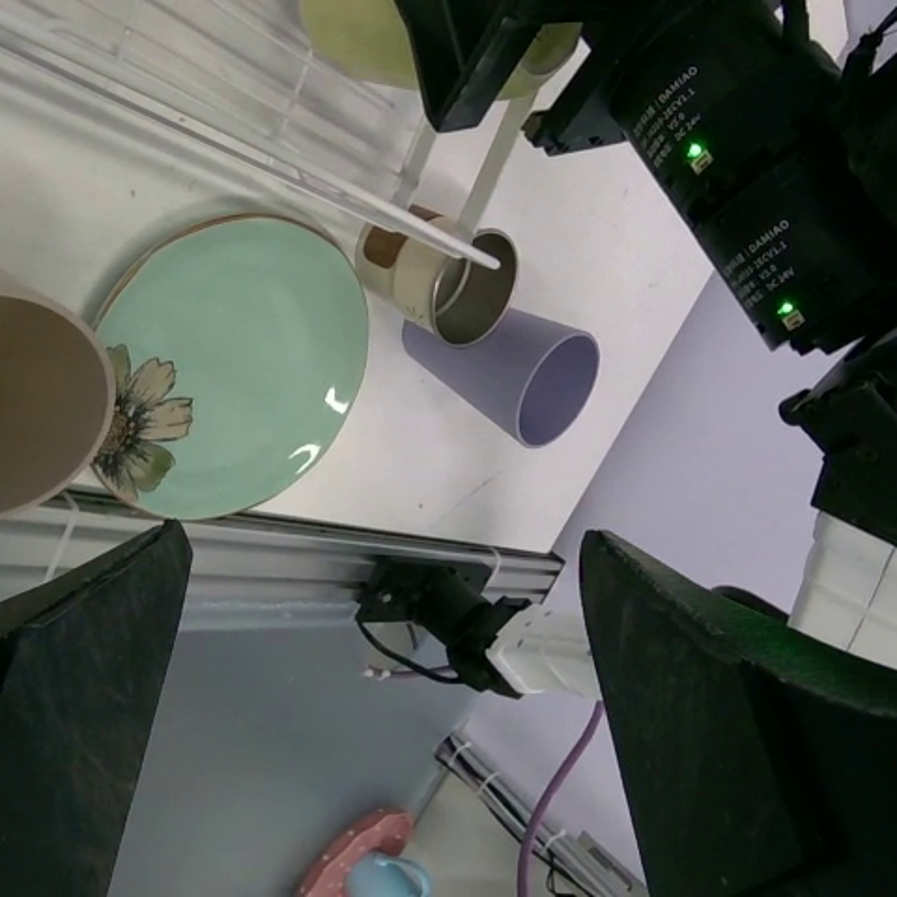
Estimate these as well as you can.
Laying a cloth over one half of the frame, right or left, which half leaves the plate at (232, 335) covered?
left

If the robot turned its wrist camera as little as possible so that the plate at (232, 335) just slipped out of view, would it turn left or right?
right

